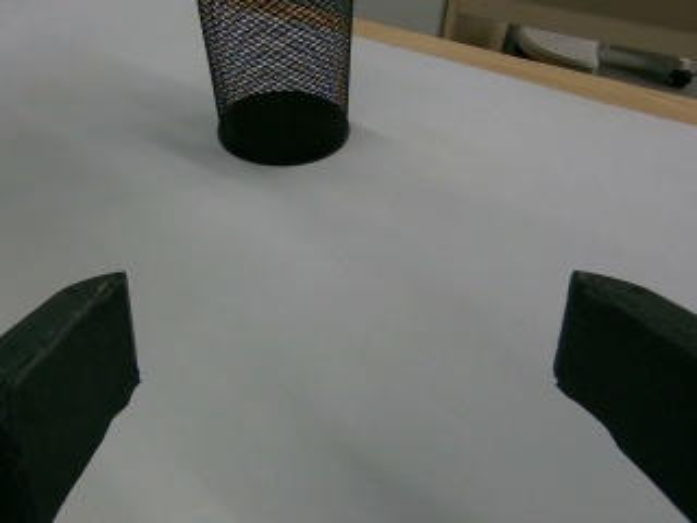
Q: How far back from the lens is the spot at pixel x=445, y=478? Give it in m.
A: 0.155
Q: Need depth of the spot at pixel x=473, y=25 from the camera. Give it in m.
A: 1.517
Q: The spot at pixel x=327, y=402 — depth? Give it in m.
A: 0.171
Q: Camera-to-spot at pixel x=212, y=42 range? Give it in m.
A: 0.236
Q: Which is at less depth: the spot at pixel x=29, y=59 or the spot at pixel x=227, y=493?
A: spot at pixel x=227, y=493
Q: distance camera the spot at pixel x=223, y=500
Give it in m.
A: 0.145
